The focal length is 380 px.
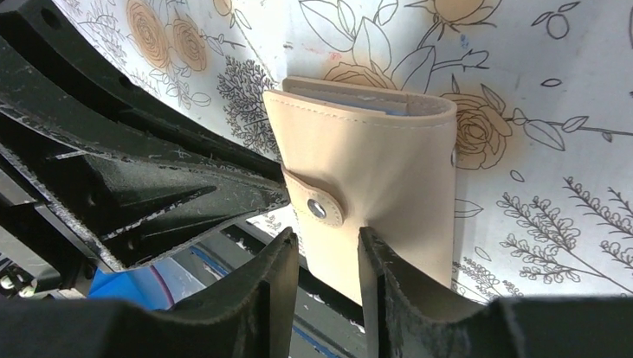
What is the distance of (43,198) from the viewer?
0.434ft

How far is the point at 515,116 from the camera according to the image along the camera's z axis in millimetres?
103

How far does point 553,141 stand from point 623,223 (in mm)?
29

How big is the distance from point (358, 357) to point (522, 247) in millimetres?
164

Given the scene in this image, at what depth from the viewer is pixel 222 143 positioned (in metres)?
0.172

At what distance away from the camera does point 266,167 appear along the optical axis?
17.9cm

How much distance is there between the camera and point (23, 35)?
0.132 meters

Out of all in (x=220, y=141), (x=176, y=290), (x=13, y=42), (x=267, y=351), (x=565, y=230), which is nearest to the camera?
(x=267, y=351)

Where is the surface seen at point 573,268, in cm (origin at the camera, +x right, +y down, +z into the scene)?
(8.1, 2.8, 11.3)

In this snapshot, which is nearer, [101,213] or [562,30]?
[562,30]

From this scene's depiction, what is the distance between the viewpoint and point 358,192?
13.9 centimetres

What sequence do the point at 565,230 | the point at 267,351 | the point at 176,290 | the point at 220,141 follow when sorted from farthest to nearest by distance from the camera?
1. the point at 176,290
2. the point at 220,141
3. the point at 565,230
4. the point at 267,351

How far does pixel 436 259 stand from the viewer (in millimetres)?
143

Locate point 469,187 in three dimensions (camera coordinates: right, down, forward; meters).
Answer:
(0.052, 0.003, 0.124)

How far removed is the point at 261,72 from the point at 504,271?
12.7 cm

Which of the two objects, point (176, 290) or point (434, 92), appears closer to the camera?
point (434, 92)

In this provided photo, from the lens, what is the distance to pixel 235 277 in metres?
0.095

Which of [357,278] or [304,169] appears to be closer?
[304,169]

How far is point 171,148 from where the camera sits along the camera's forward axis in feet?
0.487

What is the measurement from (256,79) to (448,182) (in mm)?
98

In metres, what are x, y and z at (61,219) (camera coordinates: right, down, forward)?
(-0.094, 0.015, 0.139)

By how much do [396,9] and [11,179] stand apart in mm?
134

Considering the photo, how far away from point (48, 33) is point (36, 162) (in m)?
0.047
